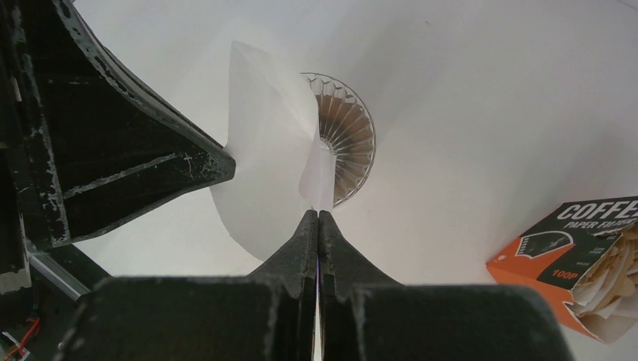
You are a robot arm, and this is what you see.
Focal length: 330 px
- the filter at 264,151 lateral position vs fingertips: Left by 3cm.
- range to the filter at 264,151: 17cm.
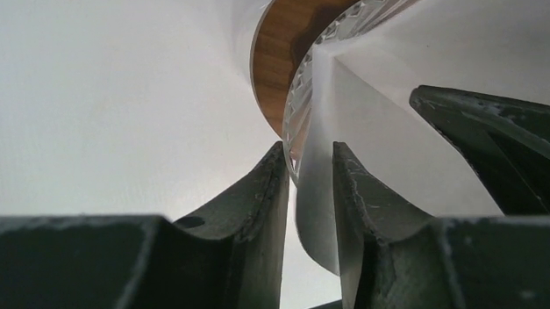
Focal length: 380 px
- the coffee filter at 467,43 lateral position vs fingertips: Right by 5cm.
- range to the coffee filter at 467,43: 13cm.
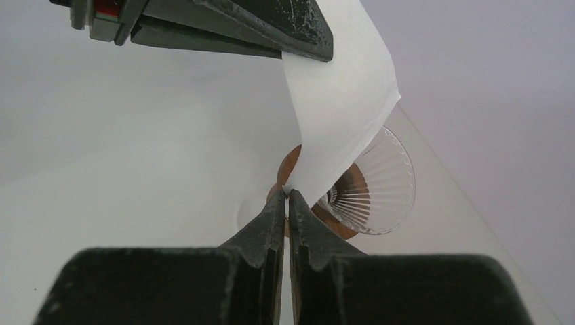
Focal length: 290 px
- the coffee filter at 343,101 lateral position vs fingertips: Right by 3cm.
- range to the coffee filter at 343,101: 15cm.
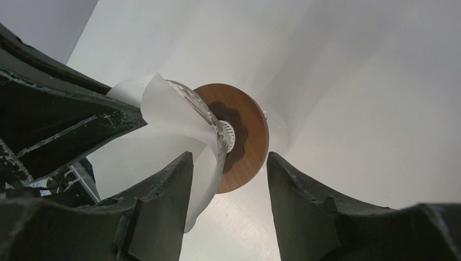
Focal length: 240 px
- the filter at 163,109 lateral position vs fingertips: Left by 4cm.
- range to the filter at 163,109: 13cm.
